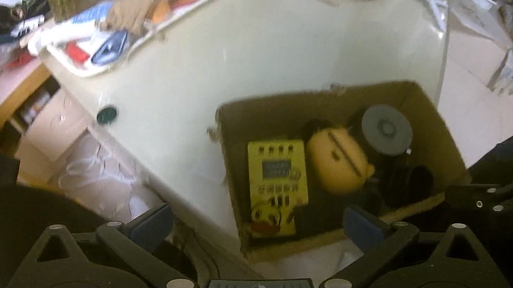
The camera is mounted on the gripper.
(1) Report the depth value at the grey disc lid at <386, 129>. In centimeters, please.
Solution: 24.9
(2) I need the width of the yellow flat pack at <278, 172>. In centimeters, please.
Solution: 5.1
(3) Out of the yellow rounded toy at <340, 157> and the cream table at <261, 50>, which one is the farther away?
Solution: cream table
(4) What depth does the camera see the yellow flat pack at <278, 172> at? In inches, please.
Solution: 9.2
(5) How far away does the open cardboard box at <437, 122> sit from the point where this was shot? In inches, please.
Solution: 9.6
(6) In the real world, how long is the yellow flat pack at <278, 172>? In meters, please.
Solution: 0.086
